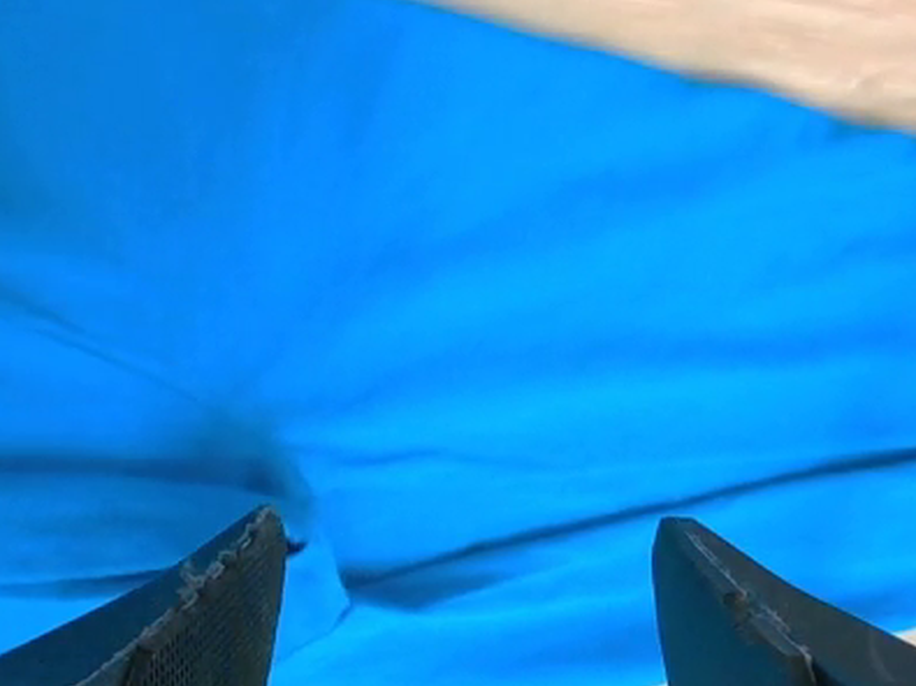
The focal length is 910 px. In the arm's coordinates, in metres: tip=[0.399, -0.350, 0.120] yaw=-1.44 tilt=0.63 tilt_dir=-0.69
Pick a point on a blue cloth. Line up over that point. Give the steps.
Blue cloth: pixel (156, 235)
Where the gripper would land: (294, 346)
Gap right in the picture ≈ -0.028 m
Gap up in the picture ≈ 0.031 m
Picture right, in the arm's axes = (cos(yaw), sin(yaw)) = (cos(-1.44), sin(-1.44)) = (0.130, -0.991)
Picture up, in the arm's axes = (-sin(yaw), cos(yaw)) = (0.991, 0.130)
Move = gap right × picture right + gap up × picture up = -0.028 × (0.130, -0.991) + 0.031 × (0.991, 0.130) = (0.027, 0.032) m
Target = tip + move = (0.399, -0.350) + (0.027, 0.032) = (0.426, -0.318) m
Length of the move = √(0.027² + 0.032²) = 0.042 m
Lined up to begin with (within 0.02 m)? 0.042 ≥ 0.02, so no
